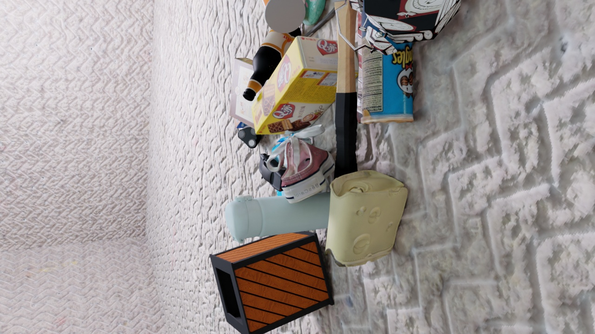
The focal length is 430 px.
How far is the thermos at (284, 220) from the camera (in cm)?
72.9
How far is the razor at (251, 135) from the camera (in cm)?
109.3
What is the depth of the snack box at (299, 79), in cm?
76.6
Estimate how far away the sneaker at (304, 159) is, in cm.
69.3
